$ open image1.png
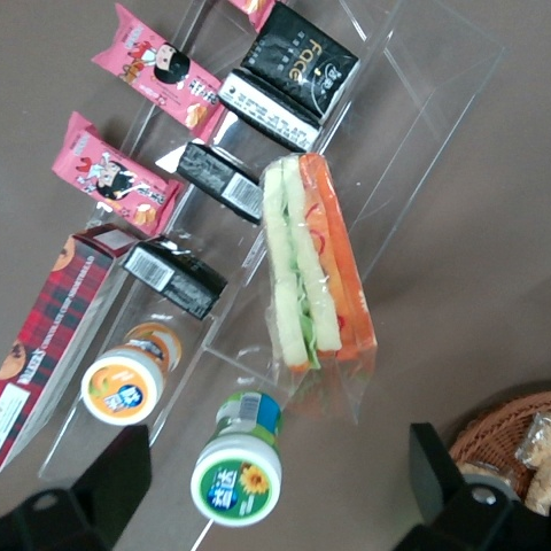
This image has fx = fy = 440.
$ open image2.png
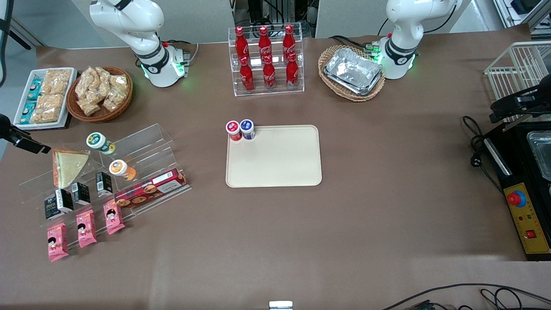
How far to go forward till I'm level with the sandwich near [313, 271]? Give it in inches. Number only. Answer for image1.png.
4.0
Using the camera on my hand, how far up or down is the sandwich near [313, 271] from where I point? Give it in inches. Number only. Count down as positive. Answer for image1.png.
-1.7
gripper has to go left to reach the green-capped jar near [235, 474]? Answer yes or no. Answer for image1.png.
Yes.
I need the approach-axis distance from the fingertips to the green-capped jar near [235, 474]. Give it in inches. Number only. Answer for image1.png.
4.0
